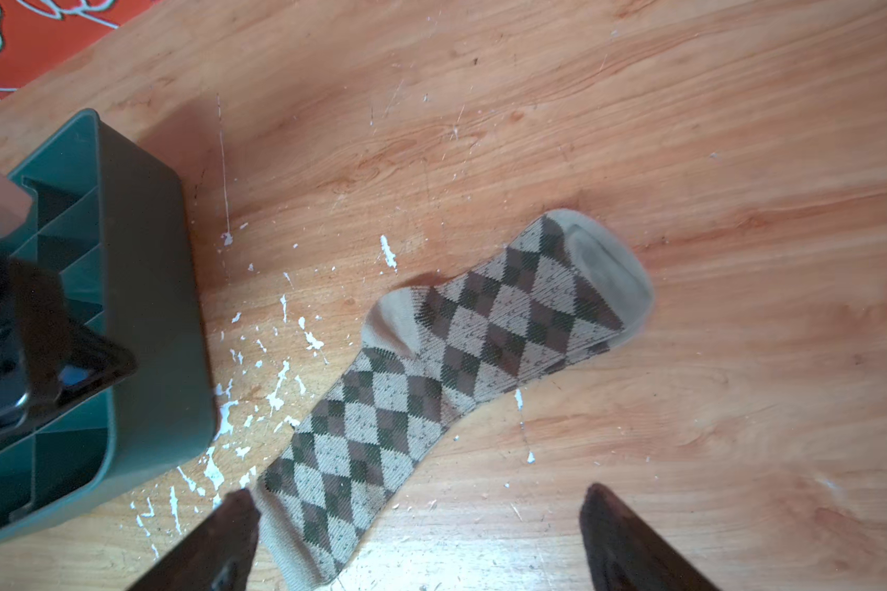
**Question:** if the hand moves 7 cm straight ahead, does it still fall short of the argyle sock
a) Yes
b) No
**Answer:** a

**Question:** How far to the side of the end effector does the argyle sock lie?
a) 2.9 cm left
b) 2.9 cm right
**Answer:** b

